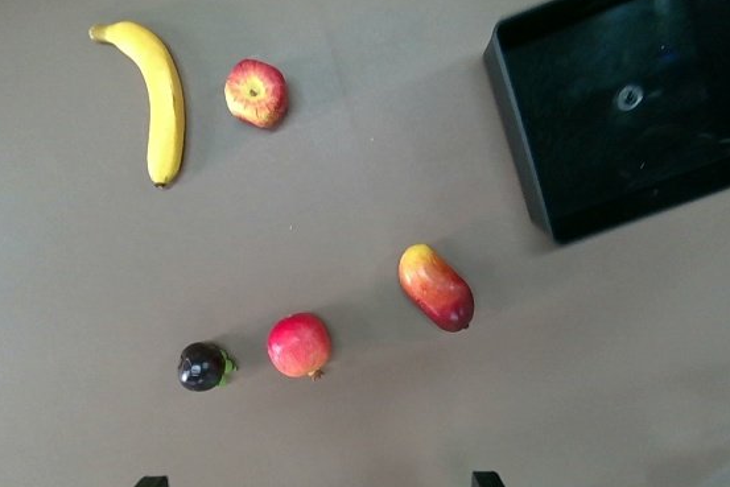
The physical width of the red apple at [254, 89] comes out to 7 cm.
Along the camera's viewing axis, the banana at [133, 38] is 58 cm out.
